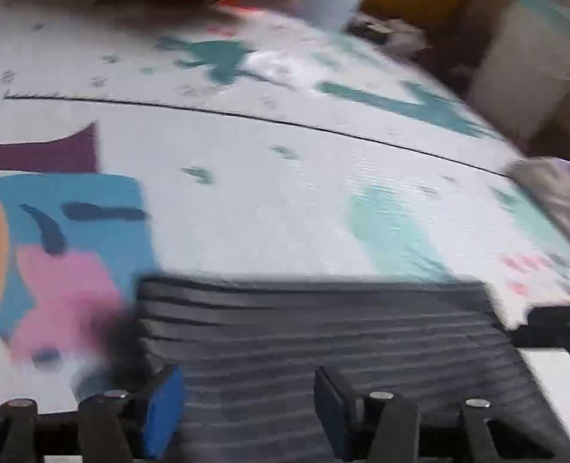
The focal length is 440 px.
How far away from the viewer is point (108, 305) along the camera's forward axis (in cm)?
22.0

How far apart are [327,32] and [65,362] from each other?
1126 millimetres

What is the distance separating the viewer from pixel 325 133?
0.514 metres

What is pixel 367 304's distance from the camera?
29.1cm

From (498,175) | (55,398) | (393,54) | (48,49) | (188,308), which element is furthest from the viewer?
(393,54)

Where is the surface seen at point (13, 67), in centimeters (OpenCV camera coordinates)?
(-28.7, -18.7, 38.4)

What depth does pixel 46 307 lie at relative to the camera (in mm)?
203

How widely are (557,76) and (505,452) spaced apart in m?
1.477

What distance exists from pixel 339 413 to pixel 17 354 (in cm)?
16.1

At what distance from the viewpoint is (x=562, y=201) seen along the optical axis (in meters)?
0.675

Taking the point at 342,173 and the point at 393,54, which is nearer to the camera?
the point at 342,173

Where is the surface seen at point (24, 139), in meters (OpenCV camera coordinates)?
(-0.206, -0.079, 0.301)

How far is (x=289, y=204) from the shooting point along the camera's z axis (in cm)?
36.6

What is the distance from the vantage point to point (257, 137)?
437mm

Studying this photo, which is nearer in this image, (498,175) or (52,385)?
(52,385)

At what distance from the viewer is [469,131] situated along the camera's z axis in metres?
0.870

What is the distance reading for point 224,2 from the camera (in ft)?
2.937

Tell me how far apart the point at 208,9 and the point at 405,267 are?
0.743 meters

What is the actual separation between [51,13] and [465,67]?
1.358 m

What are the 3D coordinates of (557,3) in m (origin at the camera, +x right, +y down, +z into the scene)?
(1.139, -0.972, 1.373)

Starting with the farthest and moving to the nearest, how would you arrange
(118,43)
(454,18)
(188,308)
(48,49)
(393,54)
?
(454,18) > (393,54) > (118,43) > (48,49) > (188,308)

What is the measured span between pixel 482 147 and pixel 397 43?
66.1 centimetres
